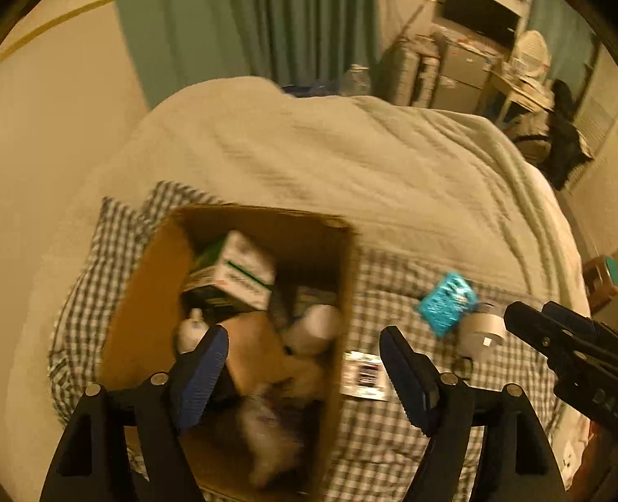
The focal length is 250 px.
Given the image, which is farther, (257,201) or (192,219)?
(257,201)

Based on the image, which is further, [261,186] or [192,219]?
[261,186]

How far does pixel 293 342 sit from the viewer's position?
25.6cm

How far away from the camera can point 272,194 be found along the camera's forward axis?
39.5 centimetres

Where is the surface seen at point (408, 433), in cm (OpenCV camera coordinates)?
(12.9, 23.4, 23.9)

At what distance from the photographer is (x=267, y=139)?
1.498 feet

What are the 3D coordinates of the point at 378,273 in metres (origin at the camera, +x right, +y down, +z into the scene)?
(0.097, 0.031, 0.340)

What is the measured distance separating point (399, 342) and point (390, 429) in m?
0.254

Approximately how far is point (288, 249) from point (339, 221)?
3.04 inches

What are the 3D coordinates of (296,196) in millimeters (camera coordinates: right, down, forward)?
(-20, -87, 393)

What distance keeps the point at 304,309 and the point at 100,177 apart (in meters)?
0.467

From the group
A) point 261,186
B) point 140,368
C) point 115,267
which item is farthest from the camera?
point 261,186

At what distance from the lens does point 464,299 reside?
0.318m

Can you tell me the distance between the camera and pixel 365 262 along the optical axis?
344 millimetres

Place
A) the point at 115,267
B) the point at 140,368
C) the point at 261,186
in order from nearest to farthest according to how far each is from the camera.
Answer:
the point at 140,368 → the point at 115,267 → the point at 261,186

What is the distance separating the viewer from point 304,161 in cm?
43.7

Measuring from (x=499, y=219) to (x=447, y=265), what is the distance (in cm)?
14.2

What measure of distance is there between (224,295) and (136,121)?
0.543 metres

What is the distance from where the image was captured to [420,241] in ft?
1.195

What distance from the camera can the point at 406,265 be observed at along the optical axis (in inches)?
13.62

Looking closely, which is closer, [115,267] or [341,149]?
[115,267]

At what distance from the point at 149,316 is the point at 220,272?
0.345 ft

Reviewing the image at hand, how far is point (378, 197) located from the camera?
0.399m
